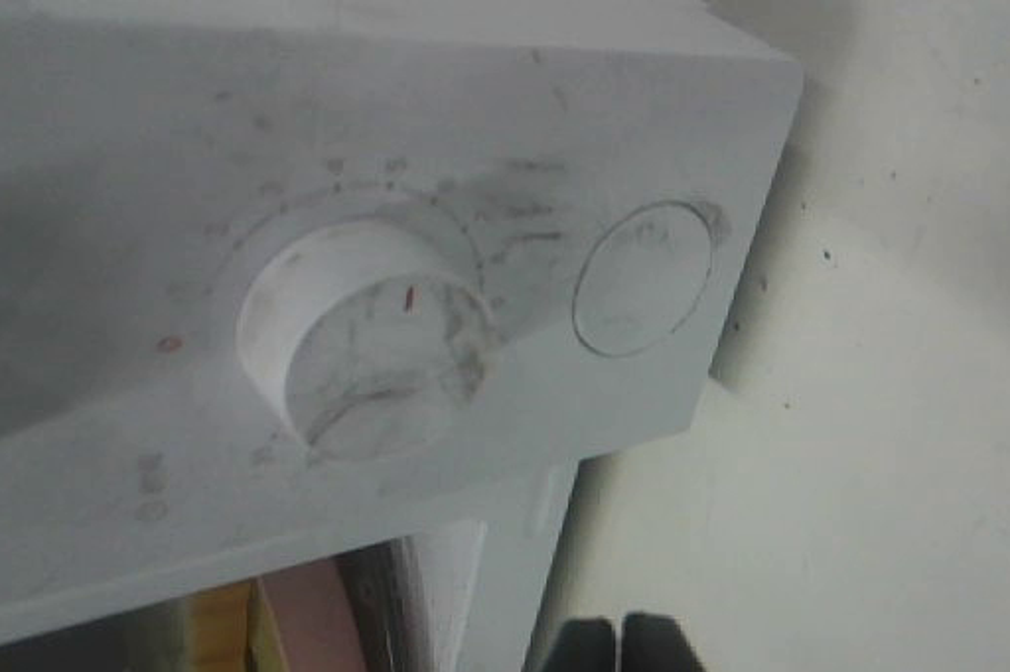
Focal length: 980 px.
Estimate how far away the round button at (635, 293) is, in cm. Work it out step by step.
Actual size ~ 3.5 cm
Endpoints: (604, 356), (681, 203)
Apparent size = sqrt((681 - 604)**2 + (356 - 203)**2) = 171 px
Depth = focal length * actual size / apparent size = 980 * 3.5 / 171 = 20.1 cm
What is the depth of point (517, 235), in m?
0.172
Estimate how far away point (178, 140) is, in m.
0.130
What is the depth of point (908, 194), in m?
0.202
